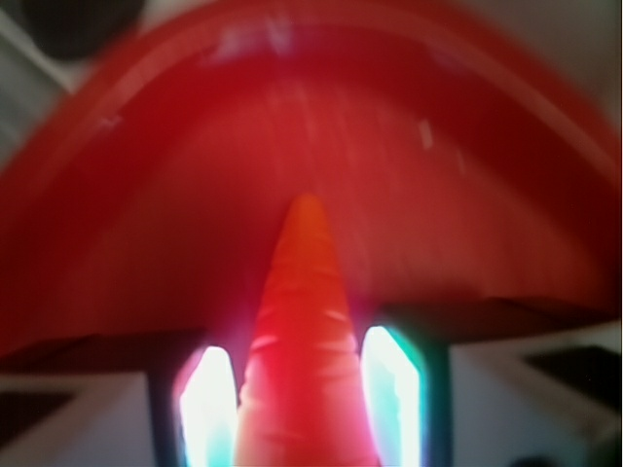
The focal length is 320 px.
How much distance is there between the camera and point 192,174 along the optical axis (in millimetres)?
70

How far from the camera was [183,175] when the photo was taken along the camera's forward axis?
70 mm

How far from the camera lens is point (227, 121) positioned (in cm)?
7.1

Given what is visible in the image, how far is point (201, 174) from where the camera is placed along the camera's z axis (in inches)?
2.76

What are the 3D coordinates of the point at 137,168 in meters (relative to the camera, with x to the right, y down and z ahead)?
(-0.035, -0.015, 0.070)

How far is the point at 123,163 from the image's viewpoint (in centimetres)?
7.0

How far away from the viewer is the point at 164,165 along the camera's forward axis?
70mm

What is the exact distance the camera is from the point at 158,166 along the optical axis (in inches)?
2.76

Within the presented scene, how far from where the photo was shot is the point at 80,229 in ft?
0.23

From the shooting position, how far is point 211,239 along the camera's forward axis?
0.07 meters
